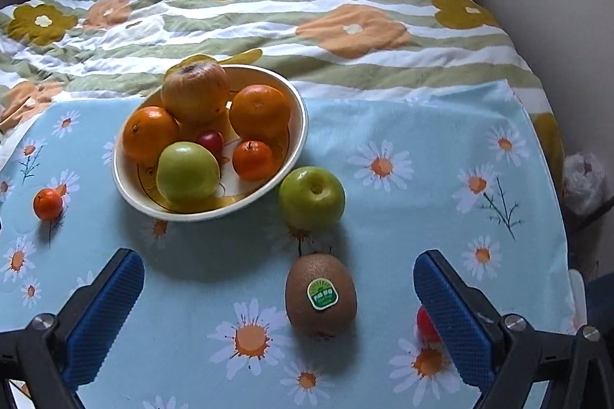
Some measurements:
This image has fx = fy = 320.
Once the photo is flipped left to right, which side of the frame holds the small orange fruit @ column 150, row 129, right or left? right
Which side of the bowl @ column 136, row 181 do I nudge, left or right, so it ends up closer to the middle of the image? left
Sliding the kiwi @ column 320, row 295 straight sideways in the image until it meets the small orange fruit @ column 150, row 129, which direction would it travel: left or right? left
